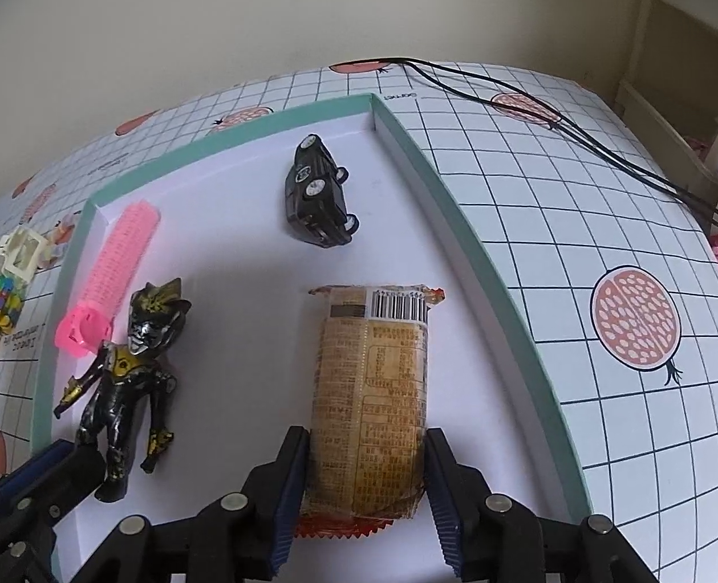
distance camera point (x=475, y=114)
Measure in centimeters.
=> Estimated at 24.7 cm.
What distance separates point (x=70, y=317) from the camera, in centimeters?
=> Its depth is about 14.8 cm.
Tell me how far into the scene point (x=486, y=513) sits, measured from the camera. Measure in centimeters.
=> It's roughly 6.4 cm from the lens.
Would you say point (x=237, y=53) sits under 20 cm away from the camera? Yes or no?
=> No
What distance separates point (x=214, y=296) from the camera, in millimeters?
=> 169 mm.
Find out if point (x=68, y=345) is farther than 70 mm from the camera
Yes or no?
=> Yes
